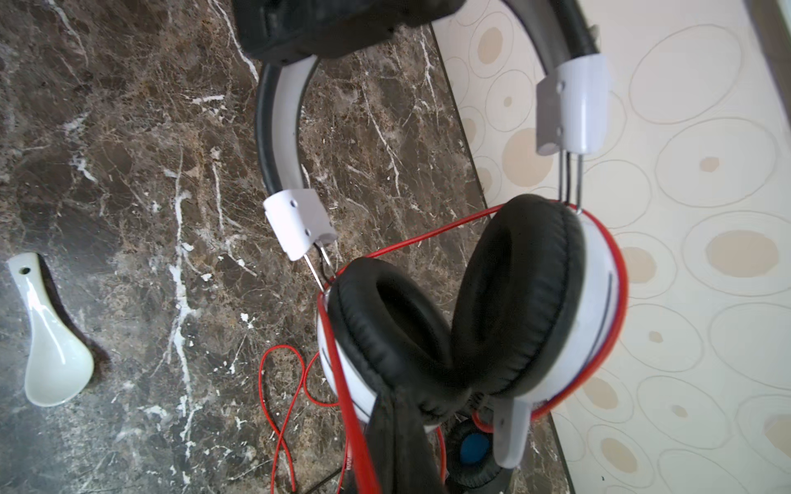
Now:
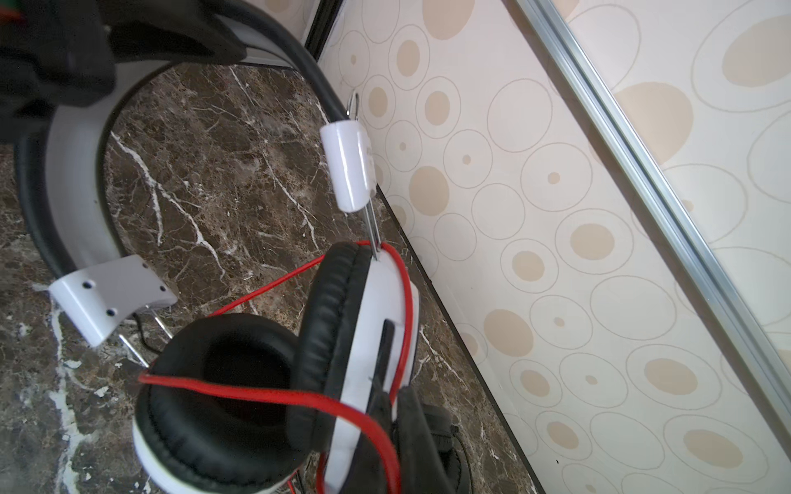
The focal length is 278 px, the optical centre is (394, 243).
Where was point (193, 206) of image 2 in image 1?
hidden
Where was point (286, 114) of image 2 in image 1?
[390, 47]
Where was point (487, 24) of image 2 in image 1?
out of view
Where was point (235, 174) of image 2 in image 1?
[334, 102]
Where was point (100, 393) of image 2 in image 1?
[205, 278]
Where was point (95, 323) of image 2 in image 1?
moved
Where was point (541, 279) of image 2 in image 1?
[648, 284]
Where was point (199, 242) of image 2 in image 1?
hidden
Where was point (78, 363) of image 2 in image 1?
[191, 247]
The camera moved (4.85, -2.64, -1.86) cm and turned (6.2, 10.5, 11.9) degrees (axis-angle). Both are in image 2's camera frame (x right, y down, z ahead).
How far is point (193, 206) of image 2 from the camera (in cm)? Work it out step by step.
In image 1: hidden, so can't triangulate
Depth by eye ≈ 41.5 cm
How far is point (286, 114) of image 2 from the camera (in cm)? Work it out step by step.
In image 1: (390, 47)
Lens distortion: small, but non-square pixels can throw off triangulation
Depth by eye ≈ 58.5 cm
